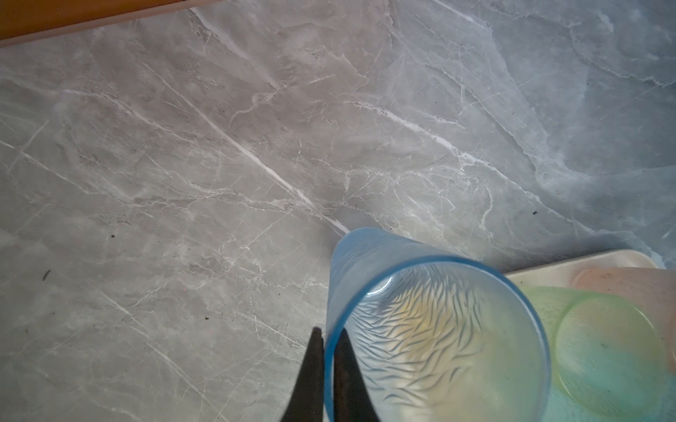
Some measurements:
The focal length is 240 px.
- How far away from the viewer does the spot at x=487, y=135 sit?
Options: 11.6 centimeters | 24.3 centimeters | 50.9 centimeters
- 24.3 centimeters
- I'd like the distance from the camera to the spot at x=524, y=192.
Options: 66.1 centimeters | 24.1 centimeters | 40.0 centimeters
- 24.1 centimeters
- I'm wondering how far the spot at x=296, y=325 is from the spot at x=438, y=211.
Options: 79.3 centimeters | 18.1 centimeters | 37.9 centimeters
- 18.1 centimeters
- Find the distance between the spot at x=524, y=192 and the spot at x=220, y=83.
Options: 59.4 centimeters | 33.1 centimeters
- 33.1 centimeters
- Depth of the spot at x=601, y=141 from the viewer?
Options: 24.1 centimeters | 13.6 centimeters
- 24.1 centimeters
